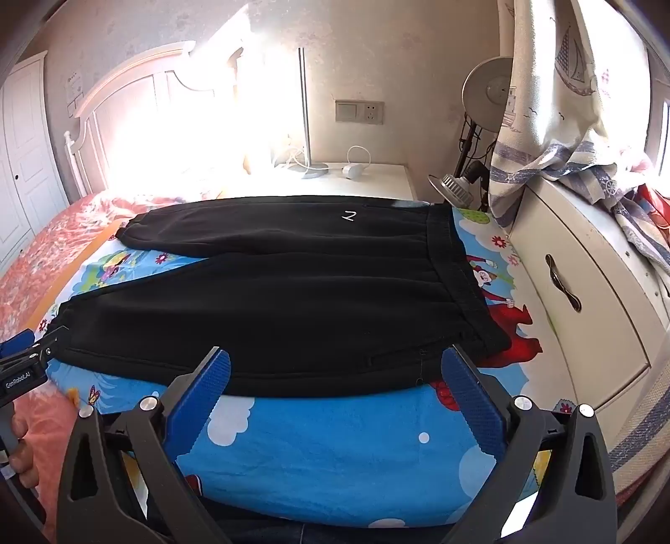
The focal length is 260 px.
[request] Find the depth of the surface at (157, 120). Reply in plain English.
[reply] That's 77.1 centimetres.
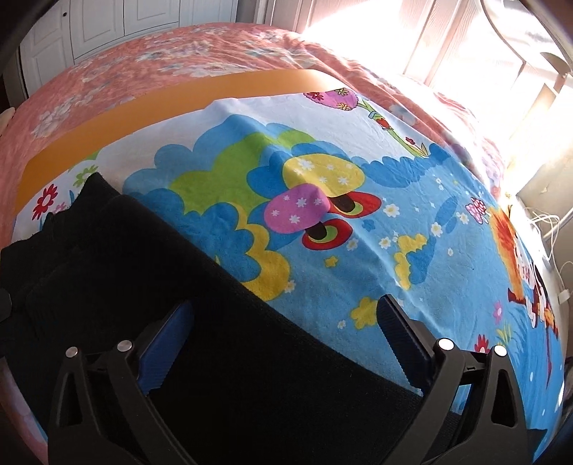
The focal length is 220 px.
[request] Find the depth of the surface at (353, 338). Reply in plain English.
[reply] That's 11.8 centimetres.
